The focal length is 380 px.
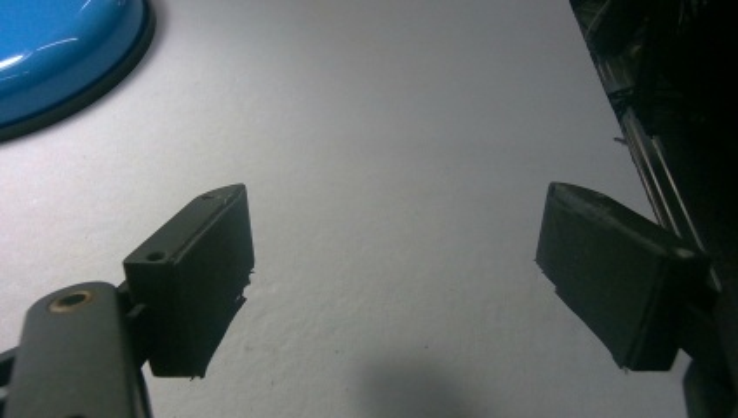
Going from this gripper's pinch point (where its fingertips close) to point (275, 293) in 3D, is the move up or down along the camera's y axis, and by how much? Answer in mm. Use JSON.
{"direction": "down", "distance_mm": 19}

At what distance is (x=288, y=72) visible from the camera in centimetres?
17.8

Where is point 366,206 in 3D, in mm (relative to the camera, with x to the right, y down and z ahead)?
(0, -1, 140)

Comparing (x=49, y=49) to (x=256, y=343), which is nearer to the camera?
(x=256, y=343)

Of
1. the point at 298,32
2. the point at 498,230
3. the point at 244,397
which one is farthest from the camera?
the point at 298,32

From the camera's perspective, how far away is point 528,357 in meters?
0.113

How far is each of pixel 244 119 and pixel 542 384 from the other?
147mm

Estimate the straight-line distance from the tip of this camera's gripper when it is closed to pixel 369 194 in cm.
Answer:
3.5

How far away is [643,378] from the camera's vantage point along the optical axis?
0.110m

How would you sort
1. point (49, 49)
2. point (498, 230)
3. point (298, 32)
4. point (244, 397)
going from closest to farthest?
point (244, 397) → point (498, 230) → point (49, 49) → point (298, 32)

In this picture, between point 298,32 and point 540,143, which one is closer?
point 540,143

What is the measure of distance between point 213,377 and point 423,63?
157mm

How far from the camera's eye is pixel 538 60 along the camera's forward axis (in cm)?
18.4

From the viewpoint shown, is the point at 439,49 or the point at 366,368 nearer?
the point at 366,368

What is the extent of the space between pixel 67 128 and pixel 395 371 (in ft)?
0.550

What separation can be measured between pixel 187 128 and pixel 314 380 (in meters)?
0.116

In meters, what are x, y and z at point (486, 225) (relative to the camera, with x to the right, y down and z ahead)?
(0.043, 0.006, 0.136)

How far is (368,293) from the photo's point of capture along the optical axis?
12.3 centimetres

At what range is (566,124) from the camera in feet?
0.531

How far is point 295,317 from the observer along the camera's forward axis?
0.119m

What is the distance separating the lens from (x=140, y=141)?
156mm

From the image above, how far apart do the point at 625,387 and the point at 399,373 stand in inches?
2.58

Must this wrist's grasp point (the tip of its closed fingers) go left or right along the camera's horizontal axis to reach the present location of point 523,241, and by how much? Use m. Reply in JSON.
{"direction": "right", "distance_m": 0.046}

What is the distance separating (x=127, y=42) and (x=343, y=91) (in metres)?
0.105

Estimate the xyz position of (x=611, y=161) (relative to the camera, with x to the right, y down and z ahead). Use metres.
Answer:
(0.099, -0.020, 0.152)

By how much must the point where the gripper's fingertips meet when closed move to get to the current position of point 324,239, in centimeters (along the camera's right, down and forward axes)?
(-2.4, 0.2, 2.1)

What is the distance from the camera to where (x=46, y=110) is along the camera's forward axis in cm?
15.8
